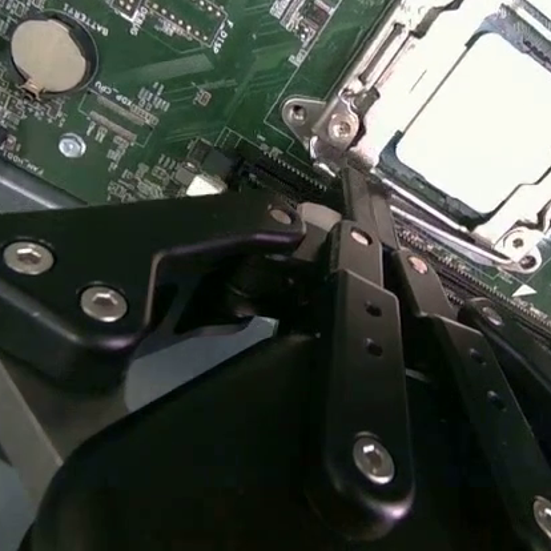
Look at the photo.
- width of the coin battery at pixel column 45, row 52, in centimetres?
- about 2.4 cm
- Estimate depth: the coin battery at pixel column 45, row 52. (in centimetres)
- about 14.5 cm
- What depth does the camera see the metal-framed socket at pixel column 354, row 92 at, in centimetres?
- about 15.2 cm
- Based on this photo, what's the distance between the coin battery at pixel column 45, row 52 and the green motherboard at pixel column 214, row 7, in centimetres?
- about 4.9 cm
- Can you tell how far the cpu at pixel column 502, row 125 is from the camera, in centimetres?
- about 15.4 cm
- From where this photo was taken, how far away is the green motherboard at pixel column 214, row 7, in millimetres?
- about 145 mm
